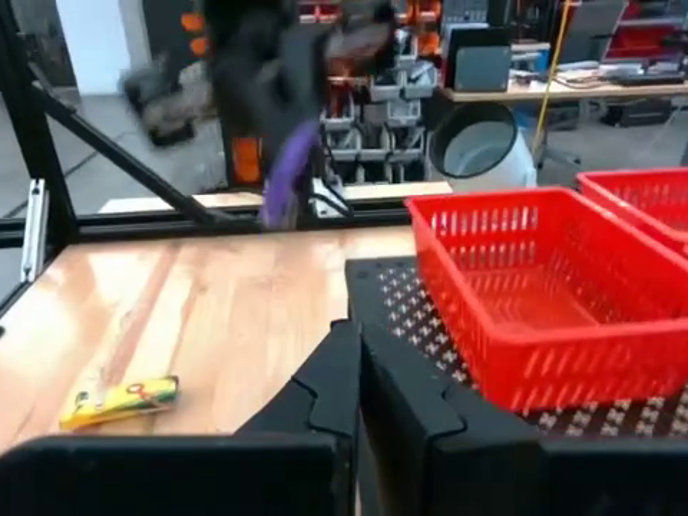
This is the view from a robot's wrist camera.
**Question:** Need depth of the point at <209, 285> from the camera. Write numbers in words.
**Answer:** fifty-nine centimetres

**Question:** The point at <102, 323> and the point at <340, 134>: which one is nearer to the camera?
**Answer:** the point at <102, 323>

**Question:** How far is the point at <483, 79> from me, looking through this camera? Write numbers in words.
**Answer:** two hundred seventeen centimetres

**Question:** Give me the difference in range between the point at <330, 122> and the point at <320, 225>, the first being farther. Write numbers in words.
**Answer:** one hundred fifty-four centimetres

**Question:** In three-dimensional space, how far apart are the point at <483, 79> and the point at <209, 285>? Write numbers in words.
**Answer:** one hundred ninety-seven centimetres

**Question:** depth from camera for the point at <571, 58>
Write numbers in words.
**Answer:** three hundred twenty-seven centimetres

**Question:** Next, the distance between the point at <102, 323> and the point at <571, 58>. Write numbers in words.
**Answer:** three hundred sixty centimetres

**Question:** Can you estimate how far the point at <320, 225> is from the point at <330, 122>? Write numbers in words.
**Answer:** one hundred sixty-six centimetres

